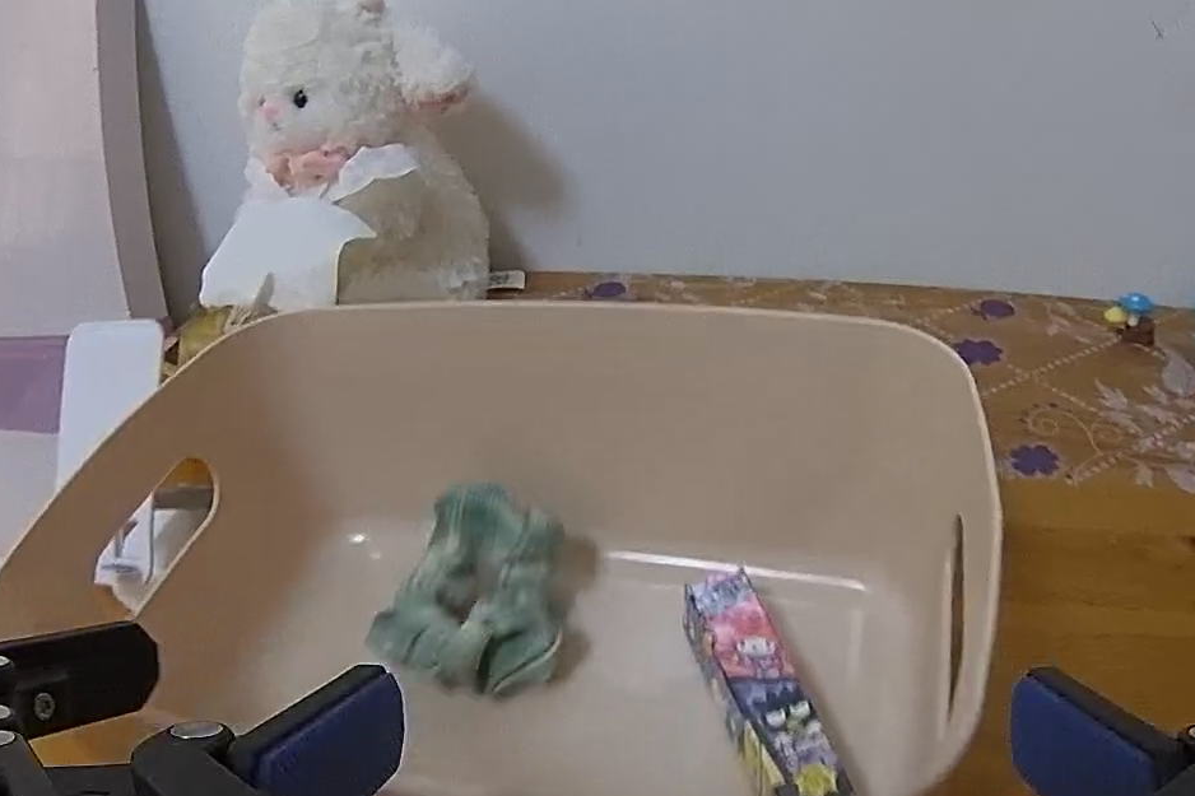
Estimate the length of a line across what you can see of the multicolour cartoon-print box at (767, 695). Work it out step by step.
Actual size ≈ 2.9 cm
Opposite edges: (725, 716), (801, 680)
Size in the image = √((801 - 725)² + (716 - 680)²) = 84 px
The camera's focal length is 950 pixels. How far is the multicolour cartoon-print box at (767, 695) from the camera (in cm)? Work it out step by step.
Distance = focal length × actual size / size in the image = 950 × 2.9 / 84 = 32.8 cm
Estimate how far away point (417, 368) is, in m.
0.368
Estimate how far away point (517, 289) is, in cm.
62.7
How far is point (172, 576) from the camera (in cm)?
32.5
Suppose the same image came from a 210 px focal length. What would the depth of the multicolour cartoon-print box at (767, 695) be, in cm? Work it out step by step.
Distance = focal length × actual size / size in the image = 210 × 2.9 / 84 = 7.2 cm
